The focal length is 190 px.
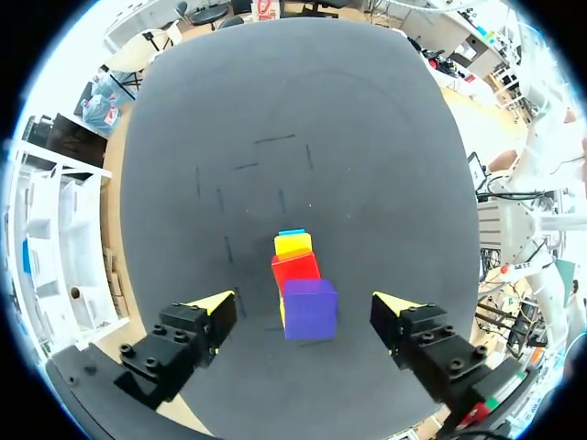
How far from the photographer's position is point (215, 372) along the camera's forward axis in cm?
23.6

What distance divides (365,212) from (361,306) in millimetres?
137

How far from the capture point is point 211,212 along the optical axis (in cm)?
24.5

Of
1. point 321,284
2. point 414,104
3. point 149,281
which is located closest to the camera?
point 321,284

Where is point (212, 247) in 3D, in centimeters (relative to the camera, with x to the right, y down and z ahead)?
(-12.4, 3.3, 24.4)

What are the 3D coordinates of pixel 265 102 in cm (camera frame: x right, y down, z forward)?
(-5.7, -19.0, 25.4)

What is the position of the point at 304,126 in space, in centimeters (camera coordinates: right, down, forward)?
(0.4, -14.1, 25.6)

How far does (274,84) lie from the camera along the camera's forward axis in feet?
0.837

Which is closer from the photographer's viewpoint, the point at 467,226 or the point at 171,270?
the point at 171,270

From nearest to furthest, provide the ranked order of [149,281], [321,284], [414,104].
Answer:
[321,284], [149,281], [414,104]

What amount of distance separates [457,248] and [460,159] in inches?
7.03

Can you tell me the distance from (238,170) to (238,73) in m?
0.194

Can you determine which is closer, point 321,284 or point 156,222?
point 321,284

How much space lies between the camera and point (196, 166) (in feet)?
0.804

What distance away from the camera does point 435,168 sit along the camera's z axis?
0.882ft

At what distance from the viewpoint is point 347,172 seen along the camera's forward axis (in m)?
0.258

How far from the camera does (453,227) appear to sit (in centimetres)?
26.8

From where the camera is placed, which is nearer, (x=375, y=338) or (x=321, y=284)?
(x=321, y=284)

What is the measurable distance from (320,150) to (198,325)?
251 mm

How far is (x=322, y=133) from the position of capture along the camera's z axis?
25.7 cm

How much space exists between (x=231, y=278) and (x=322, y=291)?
18.1 centimetres

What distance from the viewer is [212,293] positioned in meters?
0.242

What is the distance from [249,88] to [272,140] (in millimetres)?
116
